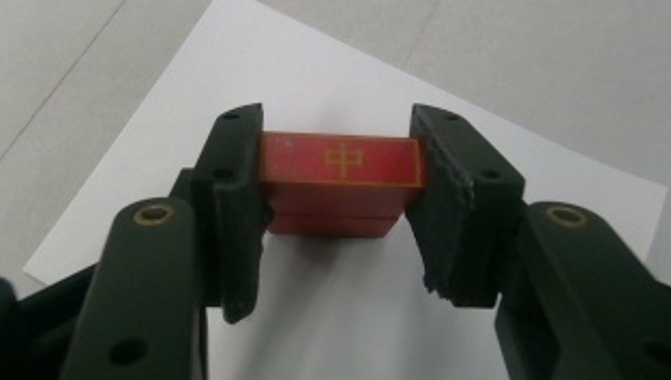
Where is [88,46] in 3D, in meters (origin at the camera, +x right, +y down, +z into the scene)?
(-0.079, -0.046, 0.143)

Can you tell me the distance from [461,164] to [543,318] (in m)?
0.03

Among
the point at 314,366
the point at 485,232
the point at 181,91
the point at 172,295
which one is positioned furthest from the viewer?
the point at 181,91

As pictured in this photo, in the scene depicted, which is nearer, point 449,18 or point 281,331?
point 281,331

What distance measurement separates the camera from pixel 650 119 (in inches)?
5.91

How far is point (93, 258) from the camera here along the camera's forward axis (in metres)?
0.12

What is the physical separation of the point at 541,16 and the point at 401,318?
11.0 centimetres

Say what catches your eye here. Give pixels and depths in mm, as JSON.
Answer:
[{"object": "small red block", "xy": [341, 174], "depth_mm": 98}]

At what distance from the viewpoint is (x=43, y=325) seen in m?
0.07

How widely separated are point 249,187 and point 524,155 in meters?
0.09

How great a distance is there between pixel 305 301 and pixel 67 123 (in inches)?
3.49

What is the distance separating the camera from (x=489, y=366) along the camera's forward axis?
0.12 meters

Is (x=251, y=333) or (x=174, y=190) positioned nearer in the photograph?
(x=174, y=190)

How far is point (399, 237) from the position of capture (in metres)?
0.13

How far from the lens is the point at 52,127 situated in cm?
13.4

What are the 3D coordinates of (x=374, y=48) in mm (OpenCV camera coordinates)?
(12, -45, 150)

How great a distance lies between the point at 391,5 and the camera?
15.6 cm

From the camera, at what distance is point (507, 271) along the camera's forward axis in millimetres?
84
